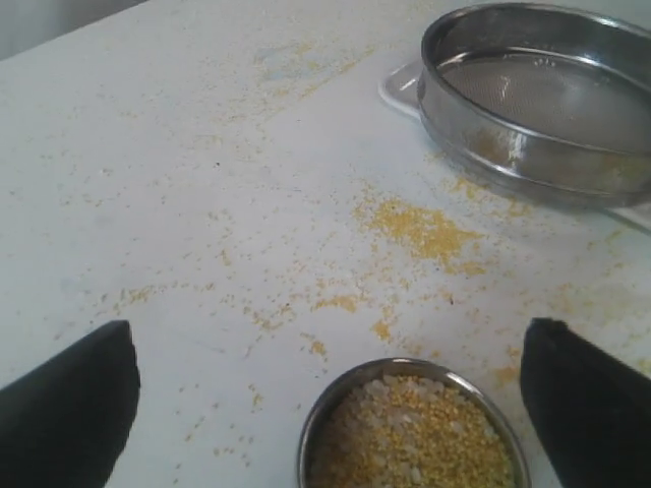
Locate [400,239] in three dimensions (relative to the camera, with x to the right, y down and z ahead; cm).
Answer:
(4.6, 1.1, 30.2)

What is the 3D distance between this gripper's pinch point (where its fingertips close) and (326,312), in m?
0.15

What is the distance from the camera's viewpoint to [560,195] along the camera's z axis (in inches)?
11.75

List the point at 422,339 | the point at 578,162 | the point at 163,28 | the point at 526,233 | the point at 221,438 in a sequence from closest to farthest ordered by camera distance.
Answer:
the point at 221,438 → the point at 422,339 → the point at 578,162 → the point at 526,233 → the point at 163,28

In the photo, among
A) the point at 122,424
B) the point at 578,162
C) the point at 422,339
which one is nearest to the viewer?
the point at 122,424

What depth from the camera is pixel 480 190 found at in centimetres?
33.1

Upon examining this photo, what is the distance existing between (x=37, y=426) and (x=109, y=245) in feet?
0.77

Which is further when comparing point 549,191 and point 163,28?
point 163,28

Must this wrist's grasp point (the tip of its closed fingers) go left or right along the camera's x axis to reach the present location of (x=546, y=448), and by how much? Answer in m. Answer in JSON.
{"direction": "right", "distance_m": 0.047}

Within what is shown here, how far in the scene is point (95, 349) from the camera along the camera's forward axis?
0.10 m

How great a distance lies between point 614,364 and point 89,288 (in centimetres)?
26.3

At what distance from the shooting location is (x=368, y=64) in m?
0.44

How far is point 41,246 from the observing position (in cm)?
30.0

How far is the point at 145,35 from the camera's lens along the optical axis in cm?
47.2

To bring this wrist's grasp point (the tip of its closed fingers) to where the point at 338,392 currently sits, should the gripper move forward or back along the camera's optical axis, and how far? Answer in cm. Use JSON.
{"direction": "forward", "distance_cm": 4.5}

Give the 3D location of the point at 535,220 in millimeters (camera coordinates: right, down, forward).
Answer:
(132, -1, 314)

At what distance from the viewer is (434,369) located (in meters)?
0.17

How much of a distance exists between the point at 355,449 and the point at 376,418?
0.01 meters

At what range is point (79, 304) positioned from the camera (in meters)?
0.27

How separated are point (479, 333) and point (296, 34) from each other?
1.096 feet

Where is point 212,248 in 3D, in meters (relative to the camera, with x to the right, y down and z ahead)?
(-0.066, 0.016, 0.296)

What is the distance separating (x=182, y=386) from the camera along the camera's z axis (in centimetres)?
24.2

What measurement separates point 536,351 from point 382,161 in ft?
0.81

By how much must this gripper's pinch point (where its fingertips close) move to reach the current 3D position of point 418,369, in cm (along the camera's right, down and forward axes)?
(3.0, 1.8, 4.8)

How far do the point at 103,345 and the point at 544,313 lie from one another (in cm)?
23.3

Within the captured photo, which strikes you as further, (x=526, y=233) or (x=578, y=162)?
(x=526, y=233)

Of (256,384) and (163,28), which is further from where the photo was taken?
(163,28)
